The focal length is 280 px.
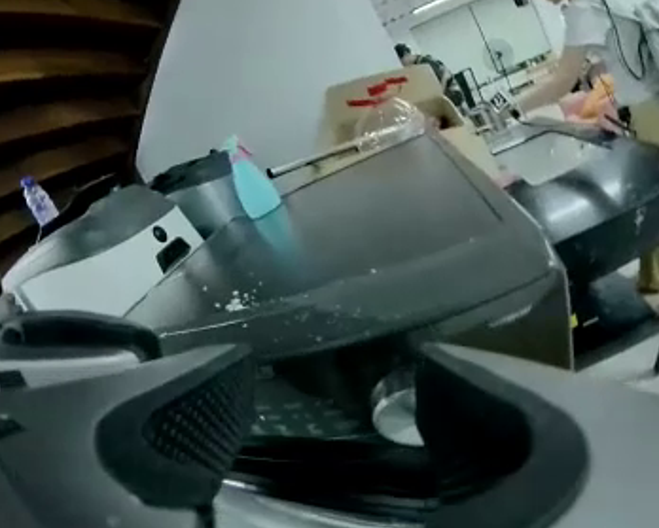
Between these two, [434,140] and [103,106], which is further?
[103,106]

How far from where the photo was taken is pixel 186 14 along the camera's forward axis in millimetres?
1119

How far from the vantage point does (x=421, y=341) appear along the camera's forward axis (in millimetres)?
162

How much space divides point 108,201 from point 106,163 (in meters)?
1.39

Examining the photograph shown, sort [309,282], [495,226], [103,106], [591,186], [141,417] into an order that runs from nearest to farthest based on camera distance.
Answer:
[141,417] < [495,226] < [309,282] < [591,186] < [103,106]

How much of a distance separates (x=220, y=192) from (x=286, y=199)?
2.298 ft

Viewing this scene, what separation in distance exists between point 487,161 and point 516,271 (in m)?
0.69

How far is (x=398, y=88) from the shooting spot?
0.79 metres

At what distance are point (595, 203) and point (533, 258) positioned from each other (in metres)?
0.62

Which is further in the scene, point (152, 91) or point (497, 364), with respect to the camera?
point (152, 91)

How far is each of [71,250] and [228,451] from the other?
0.73 meters

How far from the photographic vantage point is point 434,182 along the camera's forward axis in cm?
30.8

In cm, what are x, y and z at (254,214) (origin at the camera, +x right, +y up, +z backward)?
(-16.7, 10.6, -61.6)

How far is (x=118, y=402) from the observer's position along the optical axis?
4.8 centimetres

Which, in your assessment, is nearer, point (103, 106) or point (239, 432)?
point (239, 432)

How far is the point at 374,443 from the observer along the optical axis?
8.59 inches

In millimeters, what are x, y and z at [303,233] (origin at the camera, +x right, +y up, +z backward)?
(-34, 40, -381)

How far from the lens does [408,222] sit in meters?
0.26

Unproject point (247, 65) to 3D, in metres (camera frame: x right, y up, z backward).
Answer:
(-0.466, 1.076, -1.295)

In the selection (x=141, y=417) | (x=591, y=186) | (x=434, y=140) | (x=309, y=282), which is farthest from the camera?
(x=591, y=186)

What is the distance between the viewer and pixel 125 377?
6.0cm

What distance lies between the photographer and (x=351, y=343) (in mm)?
172

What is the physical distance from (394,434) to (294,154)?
5.251ft
